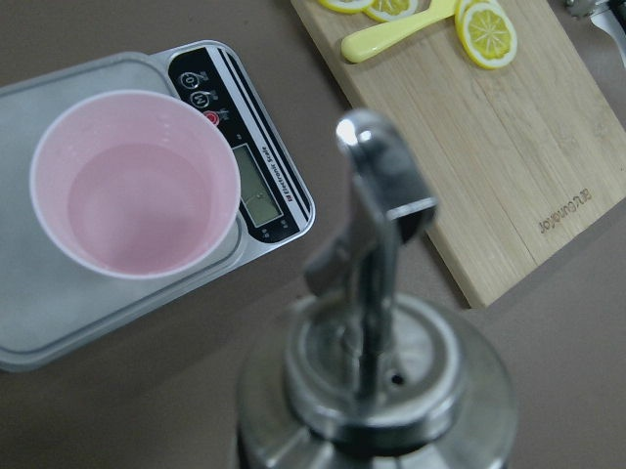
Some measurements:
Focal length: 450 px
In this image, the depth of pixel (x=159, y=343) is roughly 0.280 m.
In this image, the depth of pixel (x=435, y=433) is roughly 0.119 m.
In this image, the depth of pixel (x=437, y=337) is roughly 0.133 m.
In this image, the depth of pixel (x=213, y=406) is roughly 0.282 m.
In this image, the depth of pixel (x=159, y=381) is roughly 0.276 m.
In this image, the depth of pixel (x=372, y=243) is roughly 0.101 m.
